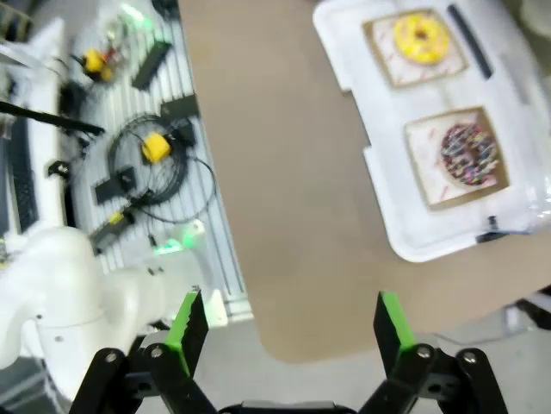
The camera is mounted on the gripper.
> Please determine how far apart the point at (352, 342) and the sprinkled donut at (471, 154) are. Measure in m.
0.341
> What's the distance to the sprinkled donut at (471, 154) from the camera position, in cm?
38.4
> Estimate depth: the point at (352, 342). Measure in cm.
46.4
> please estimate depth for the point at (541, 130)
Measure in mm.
367
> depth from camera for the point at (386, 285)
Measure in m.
0.452
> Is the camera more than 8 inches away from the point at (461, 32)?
Yes
